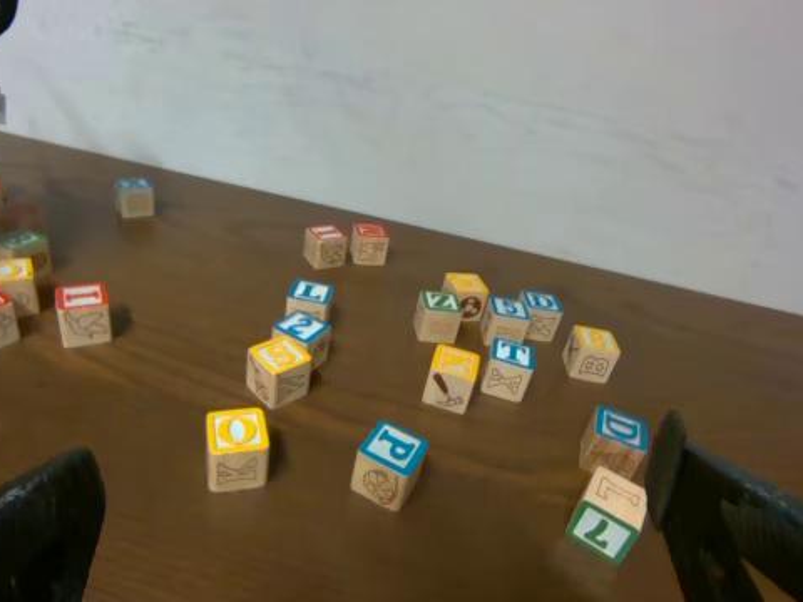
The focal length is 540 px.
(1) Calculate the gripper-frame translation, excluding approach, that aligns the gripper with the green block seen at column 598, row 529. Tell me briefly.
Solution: Slide 11.8 cm to the right and 15.7 cm down.
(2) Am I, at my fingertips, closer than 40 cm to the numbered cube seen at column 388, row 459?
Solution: yes
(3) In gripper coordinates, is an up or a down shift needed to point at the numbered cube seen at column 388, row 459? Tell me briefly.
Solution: Move the gripper down.
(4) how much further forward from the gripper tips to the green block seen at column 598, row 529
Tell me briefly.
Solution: Estimated 13.7 cm.
